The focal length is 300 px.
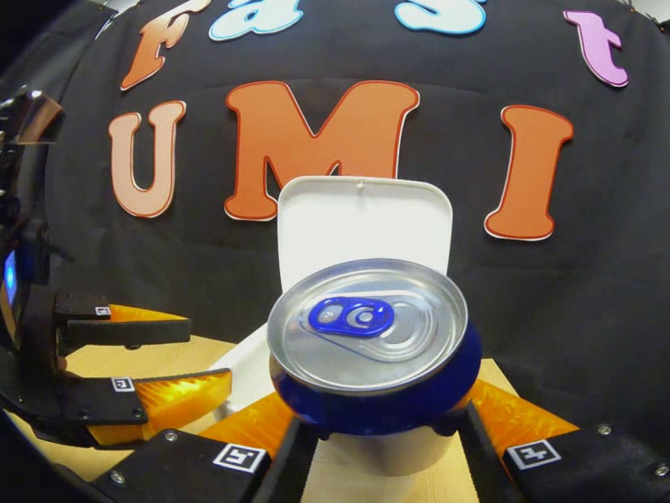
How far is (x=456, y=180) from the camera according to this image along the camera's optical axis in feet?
1.54

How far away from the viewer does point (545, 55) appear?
1.083 ft

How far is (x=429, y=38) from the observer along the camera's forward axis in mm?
378

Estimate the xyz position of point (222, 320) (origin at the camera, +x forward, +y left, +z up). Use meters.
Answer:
(0.700, 0.293, -0.195)

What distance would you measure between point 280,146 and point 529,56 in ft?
1.68

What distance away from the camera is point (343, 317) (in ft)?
0.29

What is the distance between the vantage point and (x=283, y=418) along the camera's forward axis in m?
0.10

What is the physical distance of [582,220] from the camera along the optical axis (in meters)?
0.43

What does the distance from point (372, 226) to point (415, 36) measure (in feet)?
1.41

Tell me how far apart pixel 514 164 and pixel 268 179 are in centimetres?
44.6

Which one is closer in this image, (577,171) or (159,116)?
(577,171)

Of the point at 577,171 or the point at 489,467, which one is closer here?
the point at 489,467

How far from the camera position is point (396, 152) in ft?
1.52

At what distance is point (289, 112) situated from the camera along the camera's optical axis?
46.5 centimetres

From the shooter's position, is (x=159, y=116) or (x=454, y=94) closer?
(x=454, y=94)

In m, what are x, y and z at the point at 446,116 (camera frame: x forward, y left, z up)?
(0.428, -0.181, 0.262)

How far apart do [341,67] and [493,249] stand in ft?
1.56
